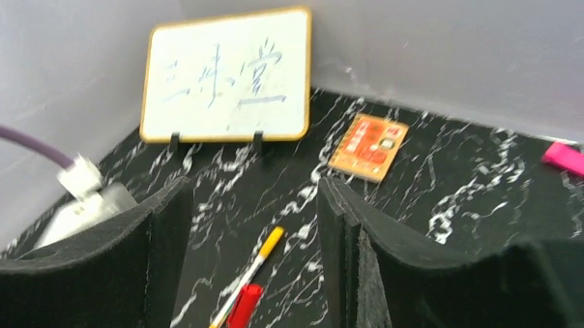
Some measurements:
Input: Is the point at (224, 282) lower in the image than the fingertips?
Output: yes
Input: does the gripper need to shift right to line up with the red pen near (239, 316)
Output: no
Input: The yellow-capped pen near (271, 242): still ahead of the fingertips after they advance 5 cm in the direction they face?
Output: yes
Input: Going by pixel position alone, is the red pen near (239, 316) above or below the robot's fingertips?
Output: below
